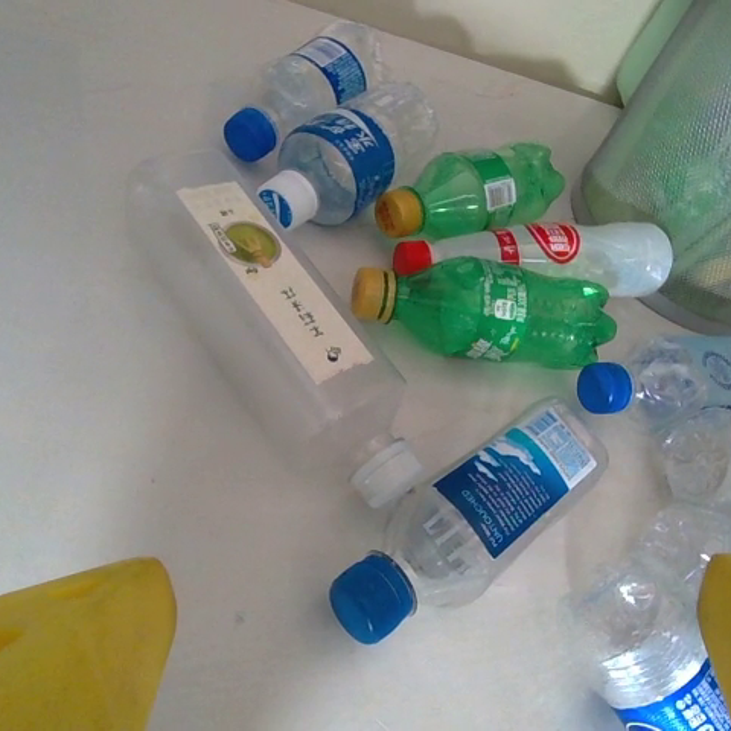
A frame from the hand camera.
If the white bottle at <577, 252> were dragged vertically to the bottom of the photo, would the bottom-right quarter contain it? Answer: yes
Suppose a depth sensor's output is colored so far things are bright and near things are dark. Which of the blue-label bottle at <486, 495> or the white bottle at <577, 252> shows up brighter? Answer: the white bottle
